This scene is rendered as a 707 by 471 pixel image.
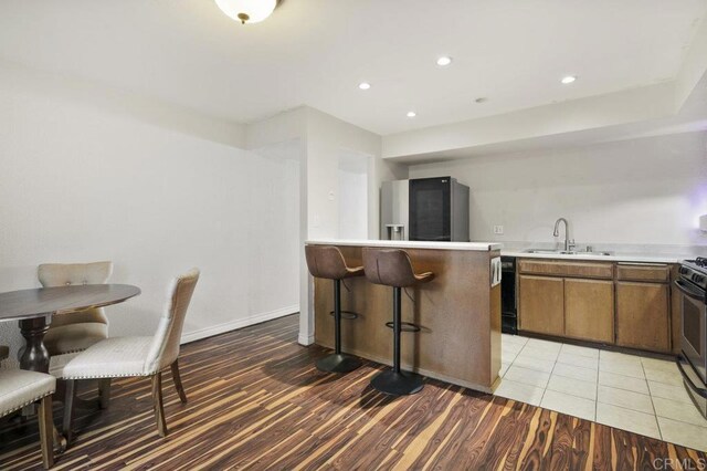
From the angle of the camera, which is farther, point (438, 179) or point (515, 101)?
point (438, 179)

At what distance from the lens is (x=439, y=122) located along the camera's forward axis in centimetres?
403

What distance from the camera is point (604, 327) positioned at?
3.25 meters

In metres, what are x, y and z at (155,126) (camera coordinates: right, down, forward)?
(-2.00, -1.10, 3.34)

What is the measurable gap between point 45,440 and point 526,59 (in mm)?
3881

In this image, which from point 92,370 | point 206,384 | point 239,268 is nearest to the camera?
point 92,370

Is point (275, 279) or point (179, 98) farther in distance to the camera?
point (275, 279)

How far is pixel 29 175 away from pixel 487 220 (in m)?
4.81

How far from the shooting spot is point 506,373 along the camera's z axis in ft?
9.09

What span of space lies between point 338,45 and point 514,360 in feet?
9.94

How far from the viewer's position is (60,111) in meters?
2.78

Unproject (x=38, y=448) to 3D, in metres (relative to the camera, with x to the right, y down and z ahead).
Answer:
(-1.79, 1.21, 1.88)

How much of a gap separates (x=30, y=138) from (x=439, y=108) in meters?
3.67

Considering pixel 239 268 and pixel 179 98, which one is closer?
pixel 179 98

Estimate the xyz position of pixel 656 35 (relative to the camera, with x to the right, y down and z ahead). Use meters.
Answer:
(2.06, -1.36, 2.26)

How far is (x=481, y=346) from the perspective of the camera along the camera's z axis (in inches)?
96.7

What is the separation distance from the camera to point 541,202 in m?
4.16

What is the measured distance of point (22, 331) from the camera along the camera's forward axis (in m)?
1.96

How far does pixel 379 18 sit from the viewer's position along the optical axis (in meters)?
2.08

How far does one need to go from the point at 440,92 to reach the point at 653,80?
1.80m

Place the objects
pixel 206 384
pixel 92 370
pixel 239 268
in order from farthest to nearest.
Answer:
pixel 239 268 > pixel 206 384 > pixel 92 370

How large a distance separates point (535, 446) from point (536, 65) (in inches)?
106

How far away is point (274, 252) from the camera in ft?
14.9
